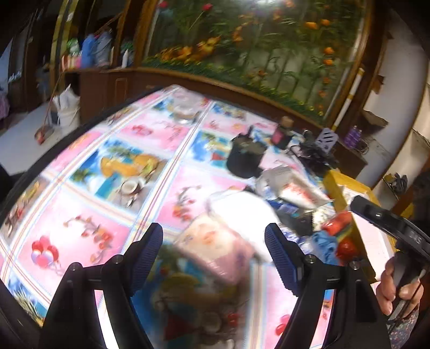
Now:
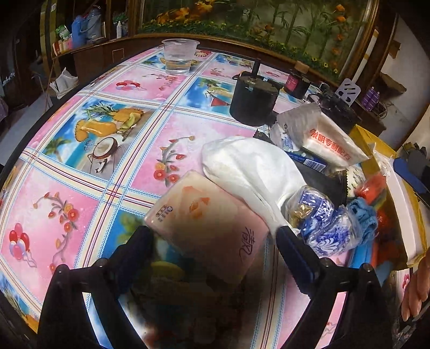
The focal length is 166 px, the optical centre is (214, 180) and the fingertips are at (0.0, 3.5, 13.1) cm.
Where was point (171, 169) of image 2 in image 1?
[185, 210]
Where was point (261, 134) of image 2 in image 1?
[250, 187]
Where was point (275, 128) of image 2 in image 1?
[261, 180]
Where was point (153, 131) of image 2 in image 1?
[169, 179]
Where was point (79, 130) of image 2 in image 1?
[105, 167]
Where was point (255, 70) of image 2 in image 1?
[247, 133]
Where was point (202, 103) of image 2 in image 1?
[205, 157]
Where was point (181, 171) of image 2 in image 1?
[193, 212]
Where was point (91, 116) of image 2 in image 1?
[113, 155]
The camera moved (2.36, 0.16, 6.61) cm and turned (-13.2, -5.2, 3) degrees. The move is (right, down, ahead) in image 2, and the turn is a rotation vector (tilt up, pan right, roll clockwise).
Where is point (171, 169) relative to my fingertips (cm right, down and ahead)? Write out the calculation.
Same point in image 1: (185, 210)
Lens distortion: small
Without the rotation = (185, 210) rotated by (13.2, 5.2, -3) degrees = (201, 172)
Parallax in x = 201 - 171 = 30 px
Pixels from centre = 201 - 214 = -13 px
Depth = (focal length * move right - pixels from centre * move ahead) / parallax = (166 * 2.36 - (-13) * 6.61) / 30 = (391.76 - (-85.93)) / 30 = 477.69 / 30 = 15.9 cm
Right of the camera = (x - centre x) * depth / focal length = (171 - 214) * 15.9 / 166 = -4.1 cm
Down from the camera = (y - centre y) * depth / focal length = (169 - 180) * 15.9 / 166 = -1.1 cm
From the fingertips = (right, down, depth) - fingertips = (-4.1, -1.1, 15.9) - (0.0, 3.5, 13.1) = (-4.1, -4.6, 2.8) cm
Between the fingers? no
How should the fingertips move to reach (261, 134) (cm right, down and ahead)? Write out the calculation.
Same point in image 1: (250, 187)
Lens distortion: too large to triangulate
Depth by eye: about 16.7 cm
Right of the camera: about 5.1 cm
Down from the camera: about -4.9 cm
From the fingertips = (right, down, depth) - fingertips = (5.1, -4.9, 16.7) - (0.0, 3.5, 13.1) = (5.1, -8.4, 3.6) cm
Between the fingers? no
